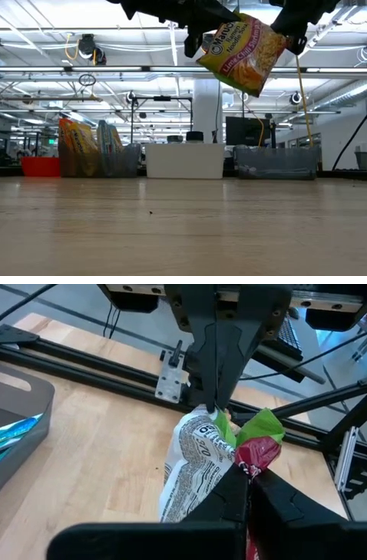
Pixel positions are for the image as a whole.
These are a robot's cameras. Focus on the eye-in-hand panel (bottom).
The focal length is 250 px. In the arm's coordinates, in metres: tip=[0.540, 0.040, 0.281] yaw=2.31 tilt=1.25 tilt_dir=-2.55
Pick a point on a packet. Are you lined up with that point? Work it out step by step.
Packet: pixel (199, 460)
Going straight down, the gripper lands at: (243, 468)
Error right in the picture ≈ -0.014 m
Error up in the picture ≈ 0.016 m
Picture right, in the arm's axes = (cos(yaw), sin(yaw)) = (cos(2.31), sin(2.31)) = (-0.674, 0.739)
Picture up, in the arm's axes = (-sin(yaw), cos(yaw)) = (-0.739, -0.674)
Move = error right × picture right + error up × picture up = -0.014 × (-0.674, 0.739) + 0.016 × (-0.739, -0.674) = (-0.002, -0.021) m
New position = tip + move = (0.540, 0.040) + (-0.002, -0.021) = (0.538, 0.019) m
Distance to move = √((-0.002)² + (-0.021)²) = 0.021 m
Lined up (within 0.02 m)? 0.021 ≥ 0.02, so no
